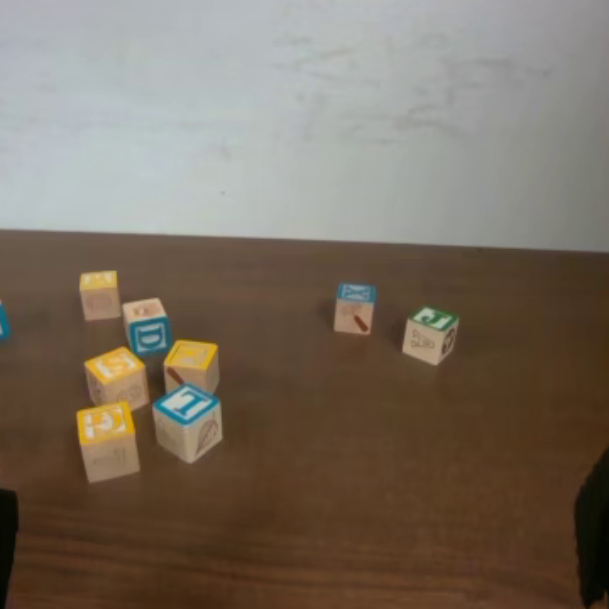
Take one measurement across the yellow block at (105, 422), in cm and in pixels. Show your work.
Actual size: about 3.0 cm
Endpoints: (78, 428), (131, 418)
Size in the image = sqrt((131 - 78)^2 + (428 - 418)^2) = 54 px
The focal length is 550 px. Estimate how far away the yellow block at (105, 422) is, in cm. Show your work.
Depth = focal length * actual size / size in the image = 550 * 3.0 / 54 = 30.6 cm
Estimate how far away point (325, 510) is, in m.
0.304
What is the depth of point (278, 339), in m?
0.453
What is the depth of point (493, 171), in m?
0.577
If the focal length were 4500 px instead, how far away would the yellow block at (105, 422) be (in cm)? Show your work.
Depth = focal length * actual size / size in the image = 4500 * 3.0 / 54 = 250.0 cm
